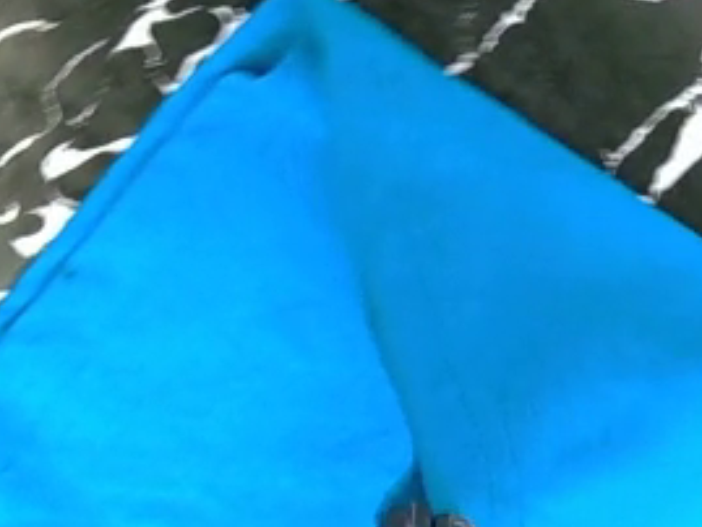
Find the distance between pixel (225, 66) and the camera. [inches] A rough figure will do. Roughly 10 in.
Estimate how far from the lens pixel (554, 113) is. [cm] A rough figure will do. About 28 cm from the camera.
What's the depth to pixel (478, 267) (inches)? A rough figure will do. Looks like 11 in.
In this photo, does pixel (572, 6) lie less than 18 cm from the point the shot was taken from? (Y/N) N
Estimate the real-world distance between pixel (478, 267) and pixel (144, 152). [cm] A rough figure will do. The distance is about 9 cm.
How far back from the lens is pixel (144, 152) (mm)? Its depth is about 255 mm.
